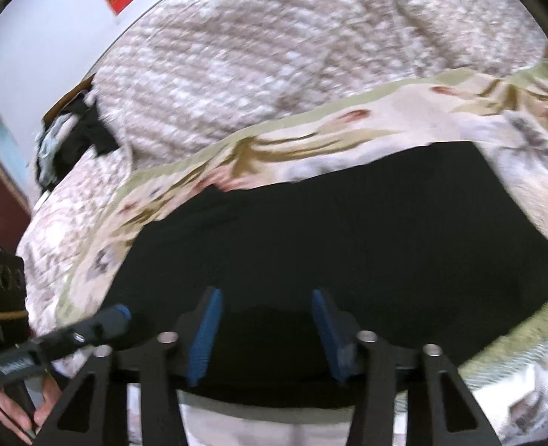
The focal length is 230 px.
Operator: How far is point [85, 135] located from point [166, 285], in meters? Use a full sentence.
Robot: The distance separating point [85, 135] and point [166, 285] is roughly 0.636 m.
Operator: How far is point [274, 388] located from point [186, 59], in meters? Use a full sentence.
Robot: The distance separating point [274, 388] and point [186, 59] is roughly 0.639 m.
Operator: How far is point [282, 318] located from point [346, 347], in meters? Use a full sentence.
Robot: The distance separating point [282, 318] and point [346, 347] is roughly 0.069 m.
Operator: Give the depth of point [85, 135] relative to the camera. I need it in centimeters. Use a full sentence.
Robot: The distance between the lens and point [85, 135] is 49.0 cm.
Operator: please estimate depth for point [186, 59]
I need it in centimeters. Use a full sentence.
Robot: Measured from the camera, point [186, 59] is 43.7 cm away.
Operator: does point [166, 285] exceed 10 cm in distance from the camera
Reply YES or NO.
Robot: YES
